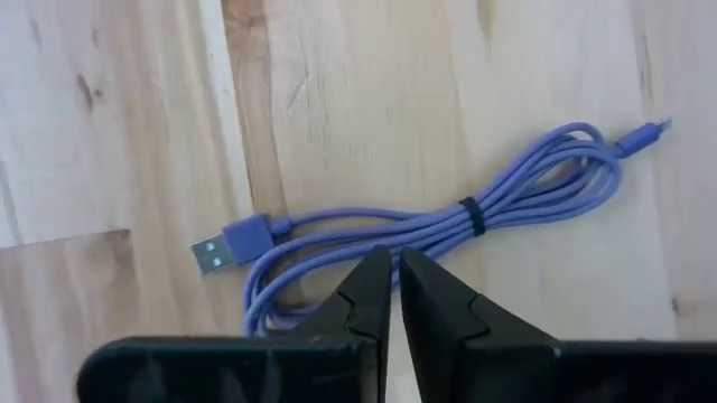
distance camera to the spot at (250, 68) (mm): 140
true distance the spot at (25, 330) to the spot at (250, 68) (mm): 122
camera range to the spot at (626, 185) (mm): 171
